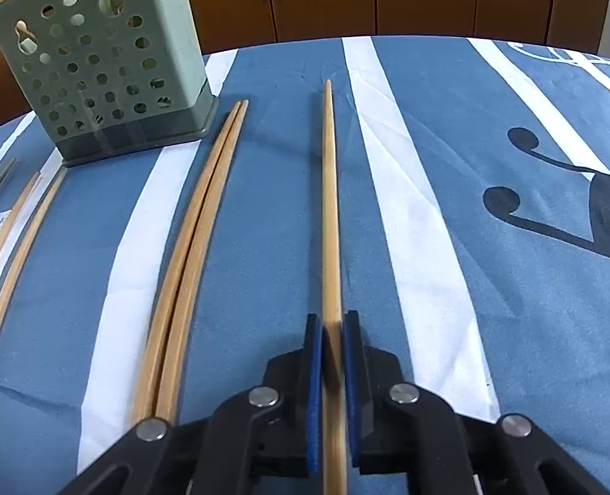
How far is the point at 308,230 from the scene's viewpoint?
0.163 m

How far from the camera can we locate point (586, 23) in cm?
103.0

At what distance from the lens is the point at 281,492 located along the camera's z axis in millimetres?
96

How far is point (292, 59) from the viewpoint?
0.287m

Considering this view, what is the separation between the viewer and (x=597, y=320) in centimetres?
11.2

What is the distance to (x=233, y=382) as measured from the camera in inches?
4.83

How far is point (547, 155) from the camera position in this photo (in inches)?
7.03

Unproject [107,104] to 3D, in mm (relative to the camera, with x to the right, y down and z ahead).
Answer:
(-130, -91, 198)

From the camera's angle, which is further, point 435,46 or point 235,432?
point 435,46

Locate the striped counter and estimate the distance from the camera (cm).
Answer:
(570, 326), 11.4 cm

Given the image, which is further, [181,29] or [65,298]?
[181,29]

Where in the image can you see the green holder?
(98, 66)

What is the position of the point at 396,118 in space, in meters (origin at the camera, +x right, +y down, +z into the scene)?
(0.057, -0.081, 0.213)

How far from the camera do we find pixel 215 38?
1.154 metres

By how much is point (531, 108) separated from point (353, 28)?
3.903 ft

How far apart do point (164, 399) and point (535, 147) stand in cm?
23.6

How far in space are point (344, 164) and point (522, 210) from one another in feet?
0.315

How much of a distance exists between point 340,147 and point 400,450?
0.166 m

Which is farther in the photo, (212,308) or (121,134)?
(121,134)
